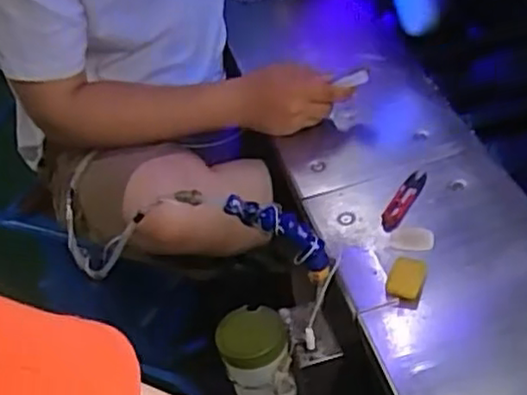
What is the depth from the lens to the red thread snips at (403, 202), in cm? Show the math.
Opposite edges: (424, 171), (384, 232)
True size across the line of sight ≈ 8.5 cm
Size in the image = √((424 − 384)² + (232 − 171)²) = 73 px
Focal length ≈ 680 px
Distance = focal length × true size ÷ size in the image = 680 × 8.5 ÷ 73 = 79.2 cm
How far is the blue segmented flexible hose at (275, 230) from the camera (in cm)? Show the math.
Opposite edges: (232, 194), (333, 270)
True size across the line of sight ≈ 12.9 cm
Size in the image = √((333 − 232)² + (270 − 194)²) = 126 px
Distance = focal length × true size ÷ size in the image = 680 × 12.9 ÷ 126 = 69.6 cm
